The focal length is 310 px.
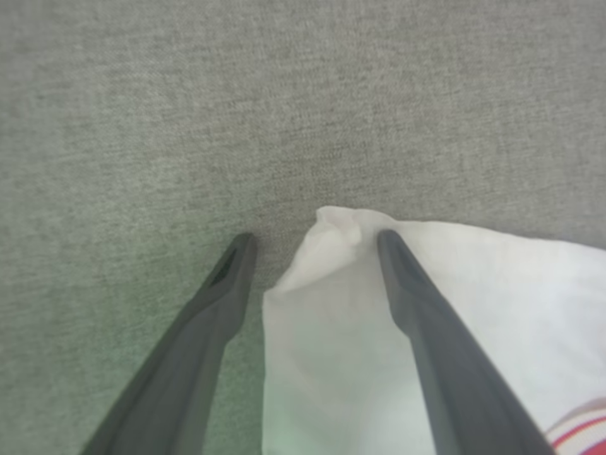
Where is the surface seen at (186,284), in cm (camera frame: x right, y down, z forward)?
(-3.6, 1.8, 10.0)

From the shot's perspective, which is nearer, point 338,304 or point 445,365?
point 445,365

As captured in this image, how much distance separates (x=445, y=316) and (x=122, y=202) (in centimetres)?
9.5

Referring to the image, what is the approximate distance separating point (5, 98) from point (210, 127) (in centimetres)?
6.0

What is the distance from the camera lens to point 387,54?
3.76 inches

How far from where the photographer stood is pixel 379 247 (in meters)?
0.10

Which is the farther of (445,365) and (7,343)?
(7,343)

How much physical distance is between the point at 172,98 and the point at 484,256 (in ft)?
0.37

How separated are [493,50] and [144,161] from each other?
11.9 centimetres

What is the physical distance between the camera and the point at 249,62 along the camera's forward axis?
0.09 meters

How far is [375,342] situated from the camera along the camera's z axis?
0.11 meters

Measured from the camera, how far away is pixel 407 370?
0.11 metres

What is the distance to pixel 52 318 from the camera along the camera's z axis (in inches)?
3.95

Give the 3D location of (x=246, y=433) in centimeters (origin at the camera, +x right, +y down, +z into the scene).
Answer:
(-1.9, 7.0, 10.8)

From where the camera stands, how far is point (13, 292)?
9.9 centimetres

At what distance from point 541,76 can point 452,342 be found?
0.329 feet

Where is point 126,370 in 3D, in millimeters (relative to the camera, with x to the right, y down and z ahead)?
(-55, 45, 103)

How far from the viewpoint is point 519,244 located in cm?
10.2

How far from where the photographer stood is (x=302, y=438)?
107 mm

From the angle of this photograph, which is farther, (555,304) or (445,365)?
(555,304)

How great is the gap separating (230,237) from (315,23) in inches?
2.84
